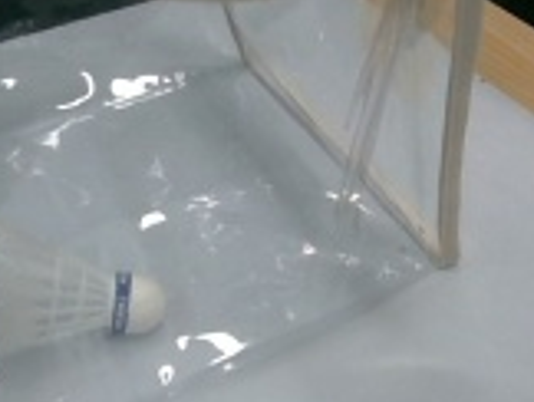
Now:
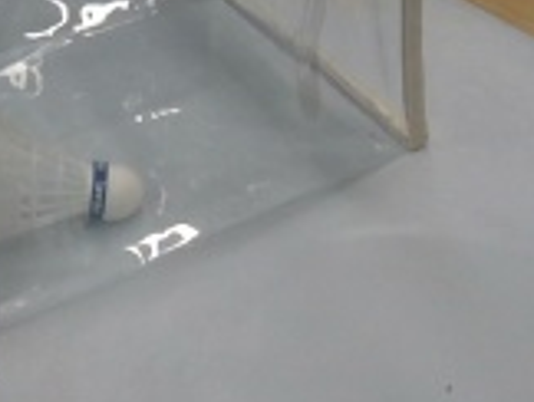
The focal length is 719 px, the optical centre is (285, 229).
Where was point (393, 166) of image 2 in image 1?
[423, 286]
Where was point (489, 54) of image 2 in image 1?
[525, 158]
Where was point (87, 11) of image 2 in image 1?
[115, 85]
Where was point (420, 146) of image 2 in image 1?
[450, 264]
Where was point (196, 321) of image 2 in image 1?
out of view
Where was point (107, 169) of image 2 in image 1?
[130, 282]
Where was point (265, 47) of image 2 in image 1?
[295, 136]
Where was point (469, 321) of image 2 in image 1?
out of view
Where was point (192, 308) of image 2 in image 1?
out of view
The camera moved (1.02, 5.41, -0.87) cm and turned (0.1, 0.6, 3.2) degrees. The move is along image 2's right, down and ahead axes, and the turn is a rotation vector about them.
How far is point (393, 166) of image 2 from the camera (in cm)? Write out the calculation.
In image 1: (423, 286)
Lens distortion: small
Without the rotation = (423, 286) rotated by (-0.1, -0.6, -3.2) degrees = (418, 280)
Shift in y = 280 - 166 = 114 px
Pixels from centre = 280 - 229 = 51 px
Depth = (focal length * move down - pixels from centre * move ahead) / shift = (719 * 5.41 - 51 * (-0.87)) / 114 = (3889.79 - (-44.37)) / 114 = 3934.16 / 114 = 34.5 cm
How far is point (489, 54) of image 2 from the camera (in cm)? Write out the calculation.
In image 1: (525, 158)
Lens distortion: small
Without the rotation = (525, 158) rotated by (-0.1, -0.6, -3.2) degrees = (512, 146)
Shift in y = 146 - 54 = 92 px
Pixels from centre = 146 - 229 = -83 px
Depth = (focal length * move down - pixels from centre * move ahead) / shift = (719 * 5.41 - (-83) * (-0.87)) / 92 = (3889.79 - 72.21) / 92 = 3817.58 / 92 = 41.5 cm
